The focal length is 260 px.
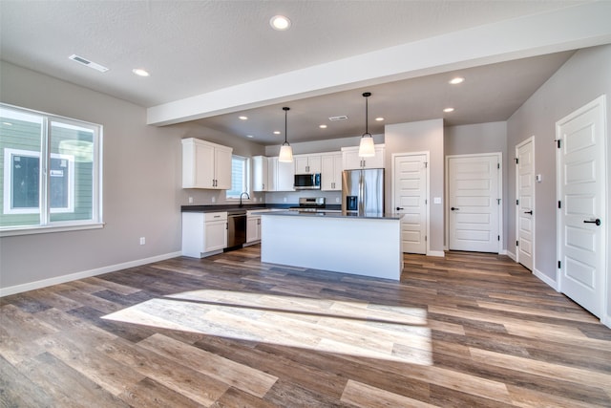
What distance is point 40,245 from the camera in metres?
3.29

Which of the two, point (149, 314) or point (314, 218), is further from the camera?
point (314, 218)

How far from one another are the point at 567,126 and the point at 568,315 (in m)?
2.05

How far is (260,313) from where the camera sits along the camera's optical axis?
8.40 ft

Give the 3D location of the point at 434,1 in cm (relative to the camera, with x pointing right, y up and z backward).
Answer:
(103, 161, -207)

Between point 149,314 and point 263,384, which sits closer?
point 263,384

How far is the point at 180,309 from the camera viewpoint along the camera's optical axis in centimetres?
267

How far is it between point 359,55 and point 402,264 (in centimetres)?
294

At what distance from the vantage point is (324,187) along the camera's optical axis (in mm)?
6445

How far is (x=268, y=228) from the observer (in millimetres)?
4531

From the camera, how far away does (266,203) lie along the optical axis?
7641 millimetres

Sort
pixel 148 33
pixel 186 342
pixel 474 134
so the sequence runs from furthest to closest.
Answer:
1. pixel 474 134
2. pixel 148 33
3. pixel 186 342

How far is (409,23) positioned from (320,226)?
8.91ft

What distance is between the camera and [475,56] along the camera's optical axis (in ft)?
7.85

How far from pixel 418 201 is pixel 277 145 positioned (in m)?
4.17

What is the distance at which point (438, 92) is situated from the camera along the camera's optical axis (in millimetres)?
3711

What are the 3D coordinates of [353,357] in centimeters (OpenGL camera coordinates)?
(34, -110, -186)

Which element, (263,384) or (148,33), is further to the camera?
(148,33)

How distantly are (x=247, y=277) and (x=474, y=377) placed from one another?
280 centimetres

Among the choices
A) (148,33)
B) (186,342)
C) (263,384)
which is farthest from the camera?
(148,33)

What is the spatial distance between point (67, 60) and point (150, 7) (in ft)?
5.41

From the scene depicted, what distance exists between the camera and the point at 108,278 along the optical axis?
12.1 feet

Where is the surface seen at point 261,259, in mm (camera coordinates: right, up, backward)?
(-801, -999, -4695)
